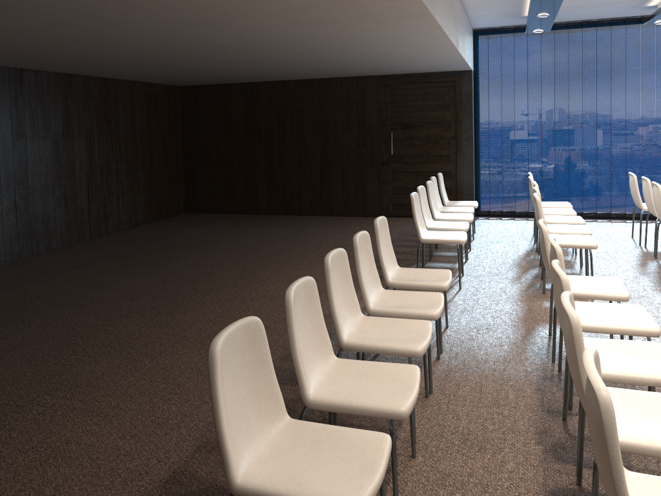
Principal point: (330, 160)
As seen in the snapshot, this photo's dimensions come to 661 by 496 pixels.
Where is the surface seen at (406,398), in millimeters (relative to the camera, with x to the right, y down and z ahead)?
(312, 972, 2309)

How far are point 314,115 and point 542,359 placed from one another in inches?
270

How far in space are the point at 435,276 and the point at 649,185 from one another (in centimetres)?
377

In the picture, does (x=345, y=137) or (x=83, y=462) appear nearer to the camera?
(x=83, y=462)

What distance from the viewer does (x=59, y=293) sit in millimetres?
5670

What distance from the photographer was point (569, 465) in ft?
8.54

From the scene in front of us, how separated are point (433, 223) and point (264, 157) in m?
4.71

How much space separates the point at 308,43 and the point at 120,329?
10.6ft

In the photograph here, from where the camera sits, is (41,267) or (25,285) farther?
(41,267)

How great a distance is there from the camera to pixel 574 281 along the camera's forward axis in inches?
157

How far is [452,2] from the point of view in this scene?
19.9ft

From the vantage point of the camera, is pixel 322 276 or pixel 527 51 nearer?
pixel 322 276

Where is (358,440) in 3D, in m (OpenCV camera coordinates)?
(0.10, 1.00, 2.02)

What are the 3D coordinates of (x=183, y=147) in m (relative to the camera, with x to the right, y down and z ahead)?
(-2.84, -0.25, 10.93)

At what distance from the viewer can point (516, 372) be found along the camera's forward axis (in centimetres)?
359

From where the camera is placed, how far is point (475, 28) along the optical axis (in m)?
9.31

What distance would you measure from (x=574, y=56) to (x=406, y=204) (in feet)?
11.8

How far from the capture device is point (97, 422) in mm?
3110

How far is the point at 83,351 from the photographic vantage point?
13.6 feet

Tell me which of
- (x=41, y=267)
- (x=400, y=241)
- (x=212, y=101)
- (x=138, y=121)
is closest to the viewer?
(x=41, y=267)

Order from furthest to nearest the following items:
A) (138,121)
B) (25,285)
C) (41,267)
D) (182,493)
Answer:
(138,121)
(41,267)
(25,285)
(182,493)

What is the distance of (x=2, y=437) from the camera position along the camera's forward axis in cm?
298

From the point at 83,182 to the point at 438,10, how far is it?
19.6 ft
